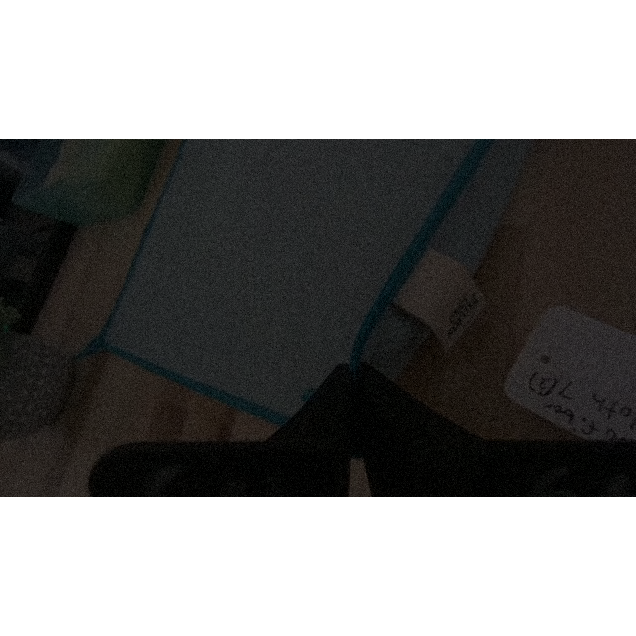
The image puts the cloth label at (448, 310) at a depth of 12.2 cm.
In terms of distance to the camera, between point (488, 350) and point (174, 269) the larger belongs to point (174, 269).
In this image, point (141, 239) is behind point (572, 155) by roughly 18.5 cm.
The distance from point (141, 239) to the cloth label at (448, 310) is 30.8 cm.
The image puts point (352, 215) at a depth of 18.0 cm.
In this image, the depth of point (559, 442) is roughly 3.5 cm.
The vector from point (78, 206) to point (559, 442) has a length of 46.8 cm.
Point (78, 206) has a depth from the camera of 36.1 cm.
